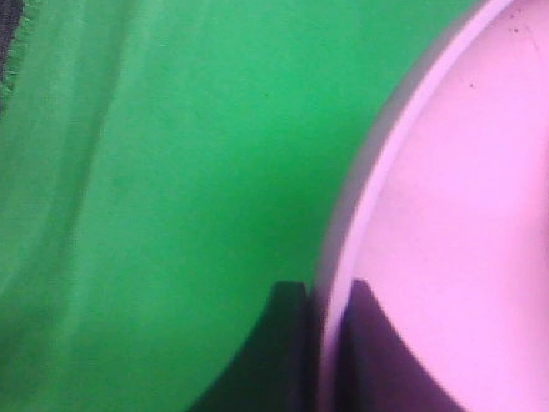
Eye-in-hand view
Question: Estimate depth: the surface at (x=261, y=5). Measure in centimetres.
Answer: 25.8 centimetres.

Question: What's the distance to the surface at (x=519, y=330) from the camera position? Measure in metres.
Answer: 0.153 metres.

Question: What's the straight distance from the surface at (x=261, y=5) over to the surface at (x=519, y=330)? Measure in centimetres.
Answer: 16.9 centimetres.

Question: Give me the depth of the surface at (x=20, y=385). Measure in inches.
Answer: 9.0 inches.

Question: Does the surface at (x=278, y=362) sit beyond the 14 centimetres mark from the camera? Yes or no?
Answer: No.

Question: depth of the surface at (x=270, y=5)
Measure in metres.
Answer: 0.260 metres.

